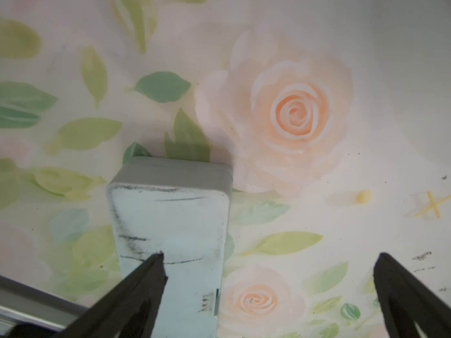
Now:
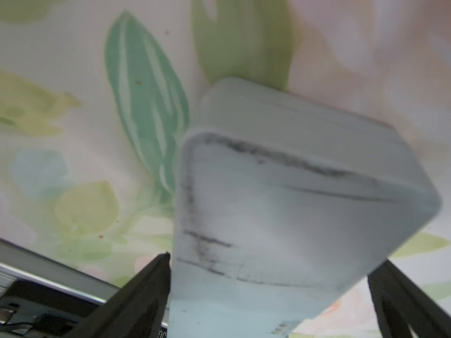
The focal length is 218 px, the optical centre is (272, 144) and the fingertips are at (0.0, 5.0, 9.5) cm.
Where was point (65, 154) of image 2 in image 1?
[89, 210]
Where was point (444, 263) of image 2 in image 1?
[327, 251]
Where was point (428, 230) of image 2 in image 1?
[305, 229]
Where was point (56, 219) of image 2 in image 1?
[71, 257]
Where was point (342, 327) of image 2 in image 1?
[286, 324]
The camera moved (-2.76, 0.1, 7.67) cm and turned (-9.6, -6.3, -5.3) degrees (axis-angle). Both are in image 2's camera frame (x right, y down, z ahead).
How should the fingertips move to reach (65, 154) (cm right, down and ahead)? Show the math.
In image 1: (89, 210)
Lens distortion: small
Corrected for the turn = (89, 210) rotated by (9.6, 6.3, 5.3) degrees = (128, 154)
Disparity in x = 128 − 65 = 63 px
Pixels from centre = 128 − 272 = -144 px
Depth = (focal length × move right − pixels from centre × move ahead) ÷ disparity = (218 × (-2.76) − (-144) × 7.67) ÷ 63 = (-601.68 − (-1104.48)) ÷ 63 = 502.8 ÷ 63 = 8.0 cm
Right of the camera = (x − centre x) × depth ÷ focal length = (65 − 272) × 8.0 ÷ 218 = -7.6 cm
Down from the camera = (y − centre y) × depth ÷ focal length = (154 − 144) × 8.0 ÷ 218 = 0.4 cm
From the fingertips = (right, down, depth) − fingertips = (-7.6, 0.4, 8.0) − (0.0, 5.0, 9.5) = (-7.6, -4.6, -1.5) cm
Between the fingers? no
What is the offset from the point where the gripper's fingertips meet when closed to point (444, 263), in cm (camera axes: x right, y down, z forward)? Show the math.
In image 1: (327, 251)
Lens distortion: small
Corrected for the turn = (327, 251) rotated by (9.6, 6.3, 5.3) degrees = (340, 217)
Disparity in x = 340 − 444 = -104 px
Pixels from centre = 340 − 272 = 68 px
Depth = (focal length × move right − pixels from centre × move ahead) ÷ disparity = (218 × (-2.76) − 68 × 7.67) ÷ (-104) = (-601.68 − 521.56) ÷ (-104) = -1123.24 ÷ (-104) = 10.8 cm
Right of the camera ≈ 8.6 cm
Down from the camera ≈ 5.6 cm
From the fingertips = (right, down, depth) − fingertips = (8.6, 5.6, 10.8) − (0.0, 5.0, 9.5) = (8.6, 0.6, 1.3) cm
Between the fingers? no
